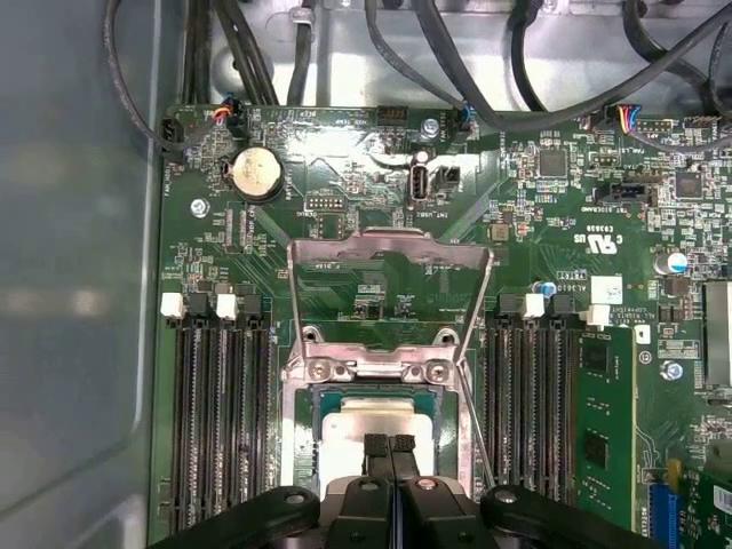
What's the depth to the board at (343, 160) (m)? Answer in a sentence.
=> I'd say 0.188 meters.
What's the depth to the point at (34, 94) (m)? Tell me briefly.
=> Maybe 0.116 meters.
quick check: the cpu at (343, 440) or the cover at (390, 244) closer to cam? Answer in a sentence.
=> The cover is in front.
Judge whether the point at (281, 116) lies more than 0.39 meters away from the camera. (Y/N)
=> N.
closer one? the point at (611, 93) / the point at (26, 285)
Answer in a sentence.
=> That would be the point at (26, 285).
From the camera's point of view, is the point at (574, 341) more than 0.42 meters away? (Y/N)
=> N.
From where this photo was taken, how far away is the point at (630, 181) (m)? Tell me briefly.
=> About 0.186 meters.
What's the camera depth reading for the point at (36, 410) (m)? Tell me briefly.
=> 0.120 meters.
